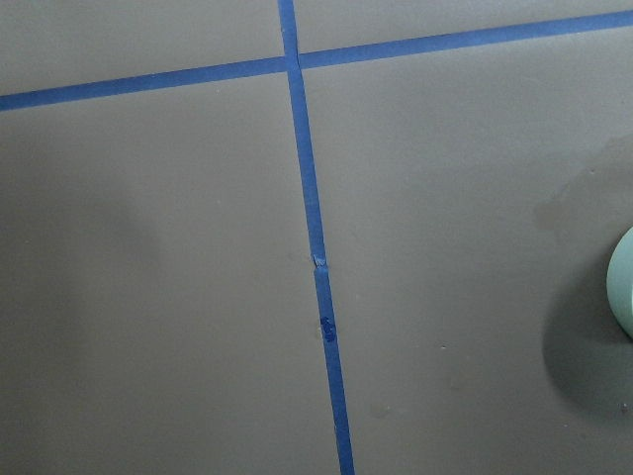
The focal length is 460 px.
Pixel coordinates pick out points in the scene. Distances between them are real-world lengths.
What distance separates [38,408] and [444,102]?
0.350 meters

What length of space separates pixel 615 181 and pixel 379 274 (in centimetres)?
17.0

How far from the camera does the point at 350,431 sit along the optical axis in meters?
0.324

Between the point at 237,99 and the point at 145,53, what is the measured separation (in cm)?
6.6

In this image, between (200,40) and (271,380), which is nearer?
(200,40)

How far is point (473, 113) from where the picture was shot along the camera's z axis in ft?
0.996

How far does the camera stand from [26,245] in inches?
12.29

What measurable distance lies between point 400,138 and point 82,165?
0.213m

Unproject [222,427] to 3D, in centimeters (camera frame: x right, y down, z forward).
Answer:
(-6.7, 13.1, 32.3)

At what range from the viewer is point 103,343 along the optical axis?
318 mm

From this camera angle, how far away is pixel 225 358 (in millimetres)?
319

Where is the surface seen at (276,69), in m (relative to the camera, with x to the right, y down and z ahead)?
(-0.027, -0.112, 0.301)

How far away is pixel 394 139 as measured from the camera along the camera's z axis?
1.001ft

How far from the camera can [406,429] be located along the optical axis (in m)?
0.323

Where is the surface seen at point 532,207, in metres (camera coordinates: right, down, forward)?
(0.145, -0.022, 0.309)

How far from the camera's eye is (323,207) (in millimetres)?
310

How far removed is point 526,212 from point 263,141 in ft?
0.599

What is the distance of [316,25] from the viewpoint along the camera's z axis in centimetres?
29.9

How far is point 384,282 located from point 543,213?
0.116 m
